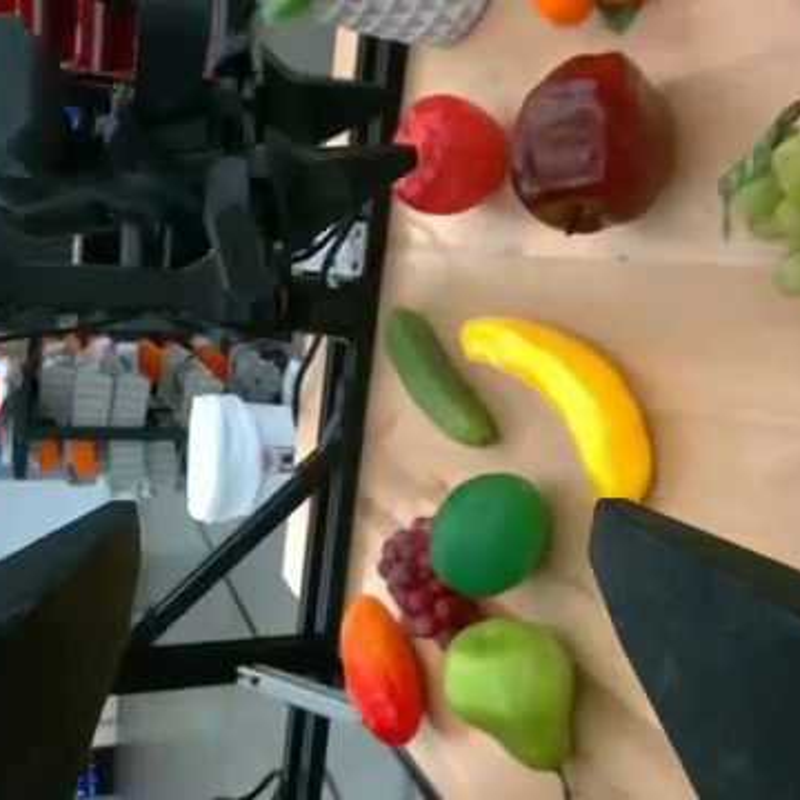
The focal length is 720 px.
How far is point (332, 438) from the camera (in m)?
0.706
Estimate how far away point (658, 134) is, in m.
0.348
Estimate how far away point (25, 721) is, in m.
0.072
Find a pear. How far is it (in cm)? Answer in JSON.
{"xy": [510, 681], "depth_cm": 40.0}
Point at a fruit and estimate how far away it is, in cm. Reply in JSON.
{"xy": [525, 347], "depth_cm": 42.5}
